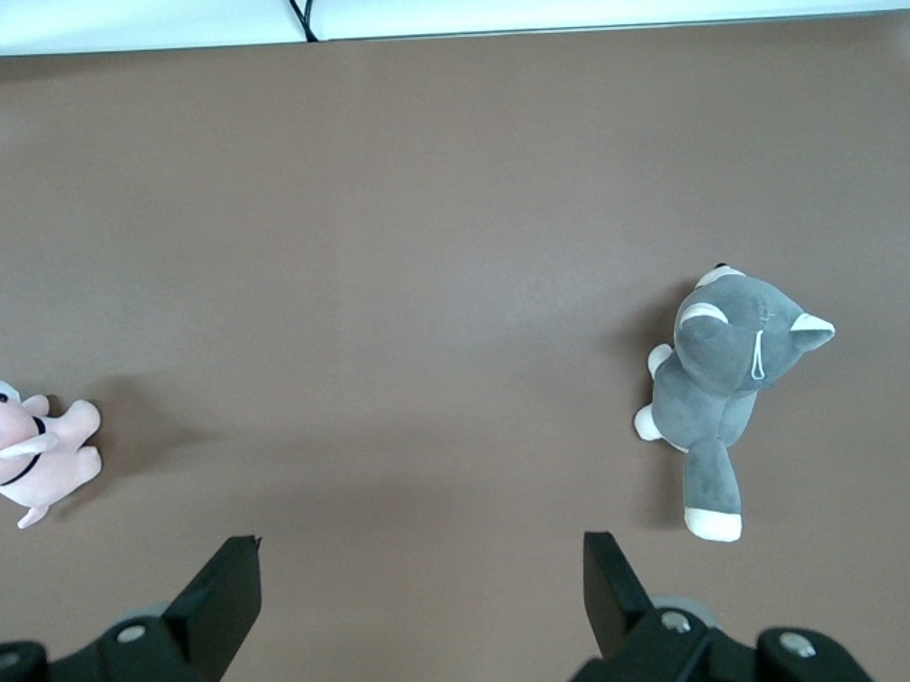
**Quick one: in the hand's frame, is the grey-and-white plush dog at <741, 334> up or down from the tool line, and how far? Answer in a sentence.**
The end-effector-frame vertical offset from the gripper line to the grey-and-white plush dog at <741, 334> comes out to 1.1 in up.

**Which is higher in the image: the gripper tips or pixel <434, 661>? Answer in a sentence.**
In the image, the gripper tips appear higher than pixel <434, 661>.

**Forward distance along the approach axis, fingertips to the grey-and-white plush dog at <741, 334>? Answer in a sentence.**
The fingertips would come level with the grey-and-white plush dog at <741, 334> after a forward move of 13.1 in.

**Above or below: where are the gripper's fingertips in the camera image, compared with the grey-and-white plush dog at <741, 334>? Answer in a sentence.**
In the camera image, the gripper's fingertips are below the grey-and-white plush dog at <741, 334>.

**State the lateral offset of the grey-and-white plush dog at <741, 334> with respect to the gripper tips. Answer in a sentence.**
Measured sideways from the fingers, the position of the grey-and-white plush dog at <741, 334> is 10.6 in right.

